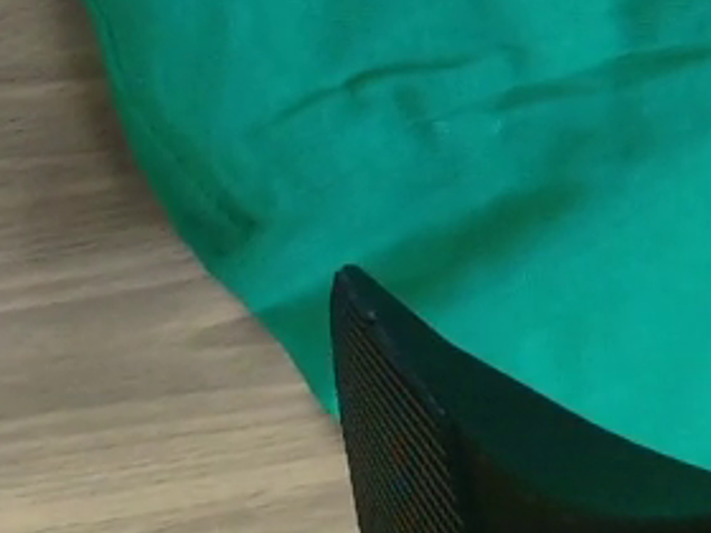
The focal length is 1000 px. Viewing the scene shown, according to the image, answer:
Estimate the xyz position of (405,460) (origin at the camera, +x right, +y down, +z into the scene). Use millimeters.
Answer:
(4, 19, 101)

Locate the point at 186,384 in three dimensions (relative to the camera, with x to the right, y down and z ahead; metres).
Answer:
(-0.032, 0.022, 0.188)

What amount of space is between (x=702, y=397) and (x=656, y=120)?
0.226 ft

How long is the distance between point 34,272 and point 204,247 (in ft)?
0.097

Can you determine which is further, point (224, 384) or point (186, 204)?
point (224, 384)

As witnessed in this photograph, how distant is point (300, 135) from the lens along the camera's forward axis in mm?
164

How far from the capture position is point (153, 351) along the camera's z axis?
0.598ft

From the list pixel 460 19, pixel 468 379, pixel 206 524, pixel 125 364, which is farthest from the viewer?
pixel 206 524

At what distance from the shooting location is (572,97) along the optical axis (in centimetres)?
17.3

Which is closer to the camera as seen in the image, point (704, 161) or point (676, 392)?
point (704, 161)

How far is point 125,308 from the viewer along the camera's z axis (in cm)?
17.5

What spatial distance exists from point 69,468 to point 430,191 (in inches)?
3.45

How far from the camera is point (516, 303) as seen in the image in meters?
0.194

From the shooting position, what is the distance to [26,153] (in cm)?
15.4

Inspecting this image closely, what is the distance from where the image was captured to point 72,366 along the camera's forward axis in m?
0.179

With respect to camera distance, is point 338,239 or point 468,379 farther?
point 338,239

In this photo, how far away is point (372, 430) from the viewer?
0.386 feet

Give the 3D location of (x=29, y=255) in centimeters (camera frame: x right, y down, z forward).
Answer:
(-5.5, -0.2, 16.4)

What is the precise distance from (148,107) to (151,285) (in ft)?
0.115

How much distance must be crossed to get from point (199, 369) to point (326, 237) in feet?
0.119

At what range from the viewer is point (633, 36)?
0.170 meters

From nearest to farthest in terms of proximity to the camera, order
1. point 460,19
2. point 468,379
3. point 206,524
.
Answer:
point 468,379 → point 460,19 → point 206,524
